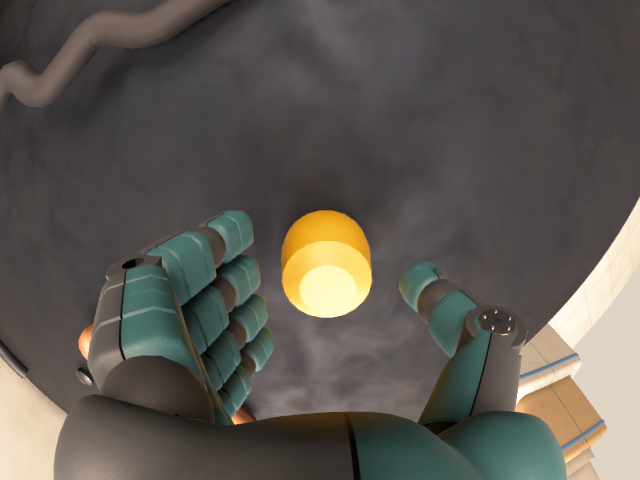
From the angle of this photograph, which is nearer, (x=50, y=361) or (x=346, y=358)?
(x=346, y=358)

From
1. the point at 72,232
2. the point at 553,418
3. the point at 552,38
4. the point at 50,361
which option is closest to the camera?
the point at 552,38

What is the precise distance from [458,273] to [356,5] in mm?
251

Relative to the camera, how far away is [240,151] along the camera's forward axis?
0.643ft

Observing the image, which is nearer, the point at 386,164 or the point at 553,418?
the point at 386,164

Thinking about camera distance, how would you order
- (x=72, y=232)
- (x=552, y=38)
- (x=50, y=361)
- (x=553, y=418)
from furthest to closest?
(x=553, y=418), (x=50, y=361), (x=72, y=232), (x=552, y=38)

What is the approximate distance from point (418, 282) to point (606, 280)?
2232 millimetres

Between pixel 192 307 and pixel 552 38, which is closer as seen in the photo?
pixel 192 307

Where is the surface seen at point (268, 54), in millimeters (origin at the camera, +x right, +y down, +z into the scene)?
(-38, -137, 168)

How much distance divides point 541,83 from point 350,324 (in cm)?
30.6

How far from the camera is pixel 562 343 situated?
1.577ft

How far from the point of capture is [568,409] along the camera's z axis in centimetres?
33.9

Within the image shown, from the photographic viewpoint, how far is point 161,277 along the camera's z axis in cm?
7.9

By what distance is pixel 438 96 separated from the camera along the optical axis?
18.0 cm

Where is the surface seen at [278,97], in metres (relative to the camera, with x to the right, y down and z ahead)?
(-0.030, -0.105, 0.181)

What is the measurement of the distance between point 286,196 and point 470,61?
7.55 inches

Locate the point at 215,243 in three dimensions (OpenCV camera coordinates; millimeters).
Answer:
(-50, 2, 124)

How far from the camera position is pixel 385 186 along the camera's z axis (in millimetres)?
208

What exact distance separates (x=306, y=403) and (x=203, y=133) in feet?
1.076

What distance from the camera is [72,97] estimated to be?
16.3 cm

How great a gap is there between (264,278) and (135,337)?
0.623 ft

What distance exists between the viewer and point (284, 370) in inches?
11.22

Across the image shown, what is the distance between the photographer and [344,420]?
33mm
